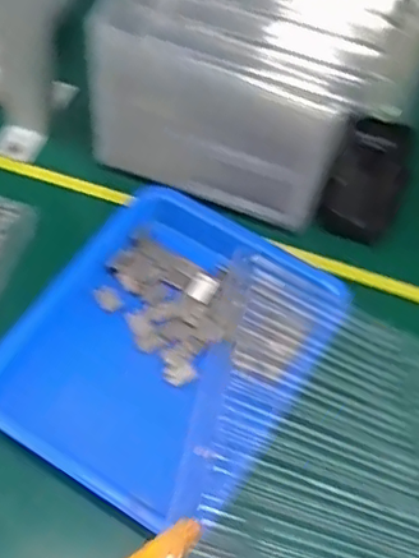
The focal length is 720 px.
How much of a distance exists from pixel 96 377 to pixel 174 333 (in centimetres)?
6.2

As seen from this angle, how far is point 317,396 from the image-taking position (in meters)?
0.457

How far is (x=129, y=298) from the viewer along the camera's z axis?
1.634 feet

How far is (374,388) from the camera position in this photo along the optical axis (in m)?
0.461

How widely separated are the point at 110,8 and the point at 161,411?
0.256m

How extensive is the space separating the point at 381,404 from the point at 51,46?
0.371 metres

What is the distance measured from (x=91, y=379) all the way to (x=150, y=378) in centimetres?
3.9

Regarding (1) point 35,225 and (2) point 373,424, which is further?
(1) point 35,225

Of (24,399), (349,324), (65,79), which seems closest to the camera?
(24,399)

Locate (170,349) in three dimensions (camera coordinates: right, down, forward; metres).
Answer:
(-0.026, 0.048, 0.479)

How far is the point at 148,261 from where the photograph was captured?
0.510 meters

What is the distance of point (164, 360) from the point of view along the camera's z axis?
0.475m

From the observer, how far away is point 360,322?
48.8cm

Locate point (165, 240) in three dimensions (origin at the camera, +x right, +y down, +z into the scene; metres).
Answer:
(-0.031, -0.026, 0.513)

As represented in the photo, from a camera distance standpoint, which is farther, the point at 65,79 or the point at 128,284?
the point at 65,79

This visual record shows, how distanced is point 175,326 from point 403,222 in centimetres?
24.7

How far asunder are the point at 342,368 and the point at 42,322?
0.198 m

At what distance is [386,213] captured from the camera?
591 mm

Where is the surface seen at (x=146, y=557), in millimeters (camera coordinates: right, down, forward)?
(-30, 134, 330)

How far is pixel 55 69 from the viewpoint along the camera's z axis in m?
0.586

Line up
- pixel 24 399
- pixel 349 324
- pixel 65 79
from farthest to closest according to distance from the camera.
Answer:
pixel 65 79, pixel 349 324, pixel 24 399

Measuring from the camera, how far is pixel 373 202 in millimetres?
595
